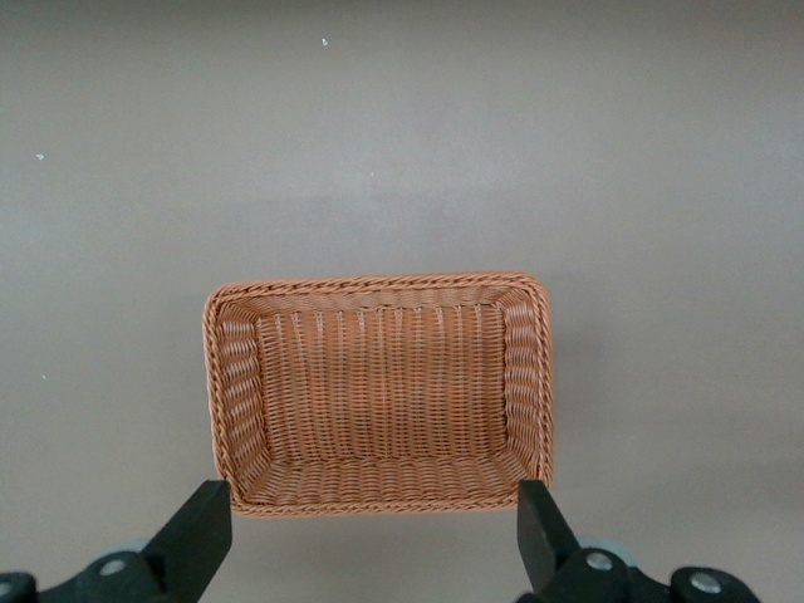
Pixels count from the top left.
the rectangular reddish-brown wicker basket, width

240 mm

Figure out the length of the rectangular reddish-brown wicker basket.

340 mm

Range to the rectangular reddish-brown wicker basket?

546 mm

